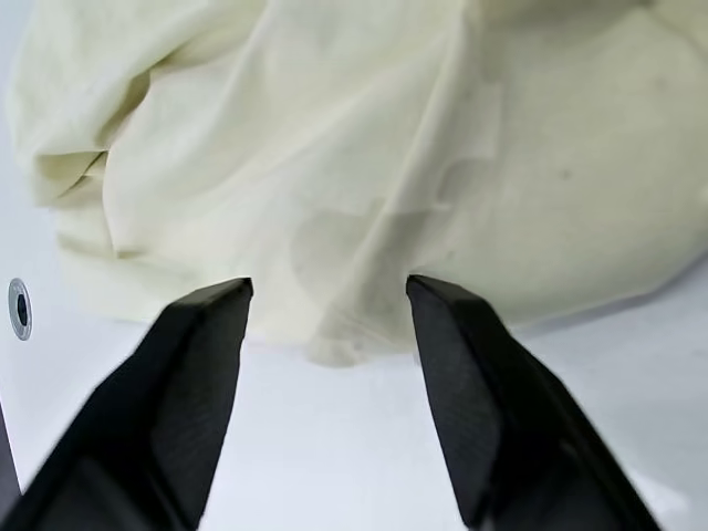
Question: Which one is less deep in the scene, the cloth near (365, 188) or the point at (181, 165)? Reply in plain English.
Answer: Of the cloth near (365, 188) and the point at (181, 165), the lower depth value goes to the cloth near (365, 188).

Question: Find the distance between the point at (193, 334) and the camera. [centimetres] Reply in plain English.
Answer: The estimated depth of the point at (193, 334) from the camera is 6.4cm.

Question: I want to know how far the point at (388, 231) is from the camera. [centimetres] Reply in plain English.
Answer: From the viewpoint of this photo, the point at (388, 231) is 9.7cm away.

